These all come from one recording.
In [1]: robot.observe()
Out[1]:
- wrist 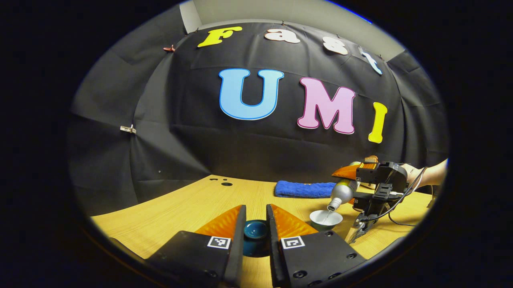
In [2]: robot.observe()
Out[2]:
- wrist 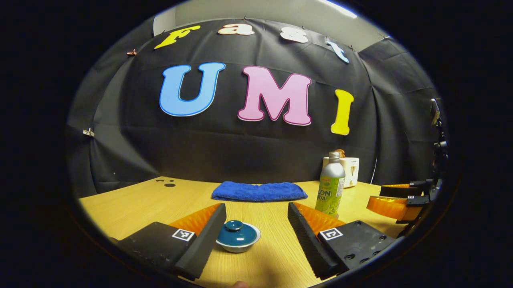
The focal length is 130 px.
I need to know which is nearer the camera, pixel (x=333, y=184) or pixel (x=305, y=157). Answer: pixel (x=333, y=184)
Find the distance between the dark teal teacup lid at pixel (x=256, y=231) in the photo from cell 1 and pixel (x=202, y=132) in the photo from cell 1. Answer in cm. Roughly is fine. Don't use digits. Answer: sixty-two centimetres
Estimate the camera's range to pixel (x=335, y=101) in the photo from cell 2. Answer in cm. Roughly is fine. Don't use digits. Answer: sixty centimetres
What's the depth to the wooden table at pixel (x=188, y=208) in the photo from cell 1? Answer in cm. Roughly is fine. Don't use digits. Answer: twenty-eight centimetres
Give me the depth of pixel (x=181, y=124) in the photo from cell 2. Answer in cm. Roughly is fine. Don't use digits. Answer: fifty-one centimetres
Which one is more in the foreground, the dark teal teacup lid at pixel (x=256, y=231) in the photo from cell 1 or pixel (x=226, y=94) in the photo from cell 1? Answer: the dark teal teacup lid at pixel (x=256, y=231) in the photo from cell 1
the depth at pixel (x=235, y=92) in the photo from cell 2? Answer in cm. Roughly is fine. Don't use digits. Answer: fifty-three centimetres
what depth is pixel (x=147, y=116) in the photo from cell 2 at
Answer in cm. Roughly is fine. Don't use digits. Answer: forty-six centimetres
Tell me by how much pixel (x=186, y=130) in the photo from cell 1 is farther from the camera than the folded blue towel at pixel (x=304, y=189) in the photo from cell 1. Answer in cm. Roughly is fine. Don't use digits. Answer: eleven centimetres
